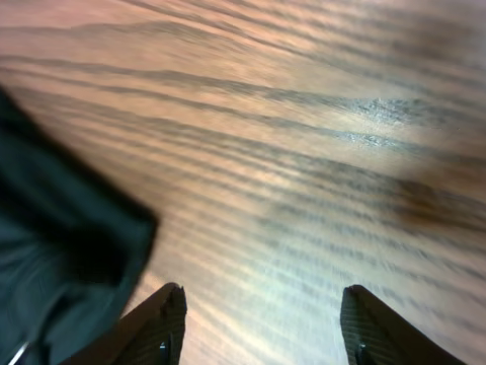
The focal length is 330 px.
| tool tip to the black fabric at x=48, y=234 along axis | 2.7 in |
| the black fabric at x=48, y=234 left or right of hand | Left |
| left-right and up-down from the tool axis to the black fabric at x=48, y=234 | Left by 4.4 in, then down by 0.9 in |
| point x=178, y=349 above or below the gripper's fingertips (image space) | Below |
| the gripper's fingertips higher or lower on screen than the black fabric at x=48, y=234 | Lower |
